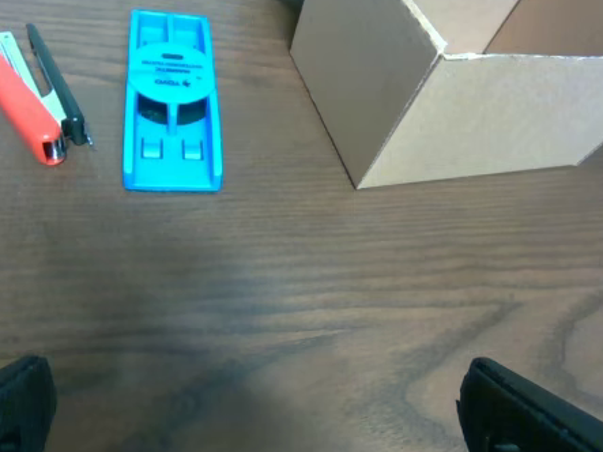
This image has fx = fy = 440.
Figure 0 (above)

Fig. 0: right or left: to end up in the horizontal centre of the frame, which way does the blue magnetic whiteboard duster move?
right
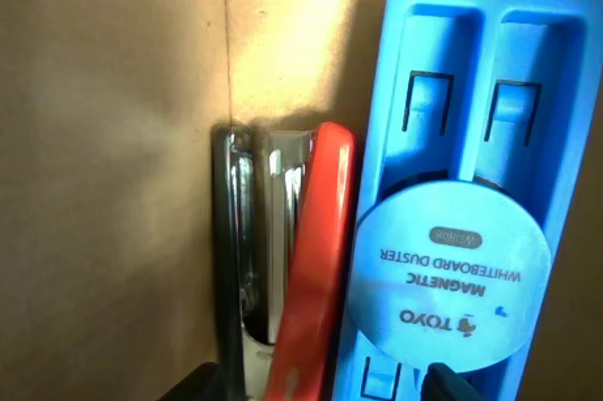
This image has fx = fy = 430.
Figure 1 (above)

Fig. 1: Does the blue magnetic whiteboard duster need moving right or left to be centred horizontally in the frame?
left
